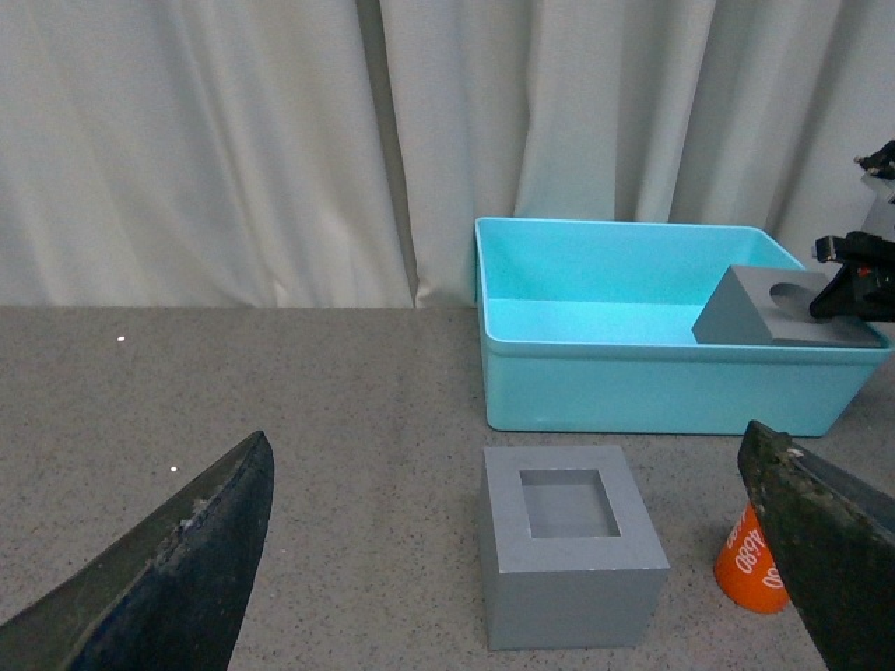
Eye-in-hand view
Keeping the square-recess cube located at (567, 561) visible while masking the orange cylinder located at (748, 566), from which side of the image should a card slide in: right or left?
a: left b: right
b
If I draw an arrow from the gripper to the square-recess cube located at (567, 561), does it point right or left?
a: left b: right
b
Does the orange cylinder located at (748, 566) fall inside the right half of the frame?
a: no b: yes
b
